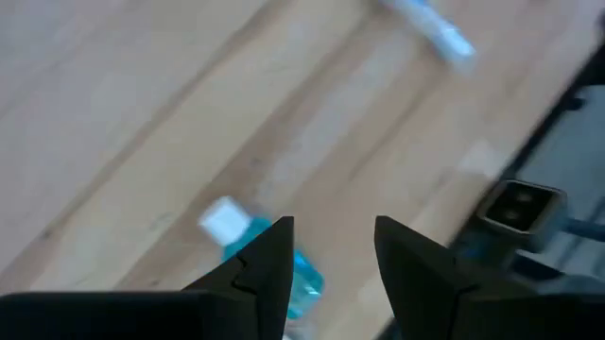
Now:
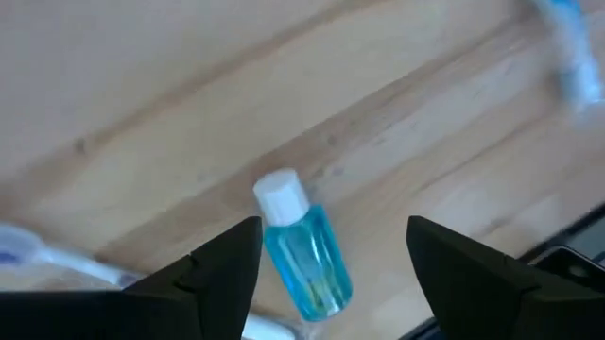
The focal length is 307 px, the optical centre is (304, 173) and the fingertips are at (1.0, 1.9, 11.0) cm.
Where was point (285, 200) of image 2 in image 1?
[230, 222]
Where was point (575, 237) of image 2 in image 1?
[525, 166]
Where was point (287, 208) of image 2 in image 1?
[233, 227]
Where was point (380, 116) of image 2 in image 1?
[288, 128]
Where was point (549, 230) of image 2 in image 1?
[495, 167]
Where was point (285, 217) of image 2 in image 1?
[233, 236]
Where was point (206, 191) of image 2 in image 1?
[164, 234]
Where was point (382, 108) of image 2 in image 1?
[287, 120]
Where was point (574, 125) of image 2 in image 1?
[463, 79]
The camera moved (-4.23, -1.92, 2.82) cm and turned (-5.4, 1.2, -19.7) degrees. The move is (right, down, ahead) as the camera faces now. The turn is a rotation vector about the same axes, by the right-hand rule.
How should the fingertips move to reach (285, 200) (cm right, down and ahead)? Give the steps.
Match in image 1: (230, 222)
Lens distortion: small
With the camera's turn undone = (230, 222) rotated by (5.4, -1.2, 19.7) degrees = (216, 165)
Shift in x = 216 - 285 = -69 px
Pixels from centre = 216 - 304 = -88 px
Depth = (focal length * move right - pixels from centre * move ahead) / shift = (307 * (-4.23) - (-88) * 2.82) / (-69) = (-1298.61 - (-248.16)) / (-69) = -1050.45 / (-69) = 15.2 cm
Right of the camera = (x - centre x) * depth / focal length = (285 - 304) * 15.2 / 307 = -0.9 cm
Down from the camera = (y - centre y) * depth / focal length = (200 - 173) * 15.2 / 307 = 1.3 cm
From the fingertips = (right, down, depth) - fingertips = (-0.9, 1.3, 15.2) - (1.0, 1.9, 11.0) = (-1.9, -0.6, 4.2) cm
Is that point where the fingertips would close? no
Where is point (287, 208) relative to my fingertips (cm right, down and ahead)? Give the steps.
Match in image 1: (233, 227)
Lens distortion: small
With the camera's turn undone = (233, 227) rotated by (5.4, -1.2, 19.7) degrees = (218, 170)
Shift in x = 218 - 287 = -69 px
Pixels from centre = 218 - 304 = -86 px
Depth = (focal length * move right - pixels from centre * move ahead) / shift = (307 * (-4.23) - (-86) * 2.82) / (-69) = (-1298.61 - (-242.52)) / (-69) = -1056.09 / (-69) = 15.3 cm
Right of the camera = (x - centre x) * depth / focal length = (287 - 304) * 15.3 / 307 = -0.8 cm
Down from the camera = (y - centre y) * depth / focal length = (208 - 173) * 15.3 / 307 = 1.7 cm
From the fingertips = (right, down, depth) - fingertips = (-0.8, 1.7, 15.3) - (1.0, 1.9, 11.0) = (-1.8, -0.2, 4.3) cm
Is that point where the fingertips would close? no
